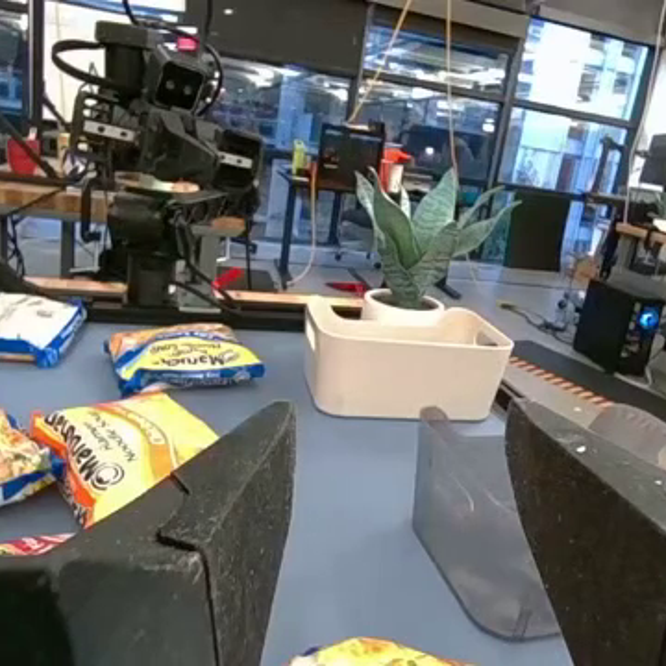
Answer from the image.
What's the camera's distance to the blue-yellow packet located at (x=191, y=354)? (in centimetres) 56.4
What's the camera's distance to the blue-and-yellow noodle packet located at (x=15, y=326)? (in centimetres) 57.9
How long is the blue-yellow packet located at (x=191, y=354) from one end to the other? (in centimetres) 12.6
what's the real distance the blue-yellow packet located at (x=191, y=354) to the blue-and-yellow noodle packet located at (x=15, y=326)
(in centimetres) 17.7
